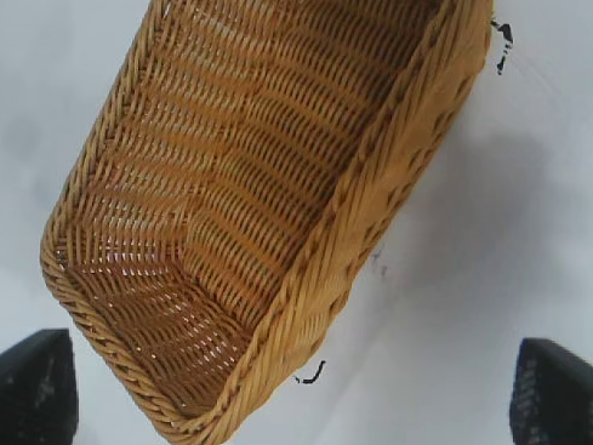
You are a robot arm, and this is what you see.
For pixel column 298, row 383 versus pixel column 90, row 104, closer to the camera is pixel column 298, row 383.
Measured from the camera, pixel column 195, row 84 is 37.5 centimetres away.
Of pixel column 314, row 64 and pixel column 97, row 68, the camera is farther from pixel column 97, row 68.
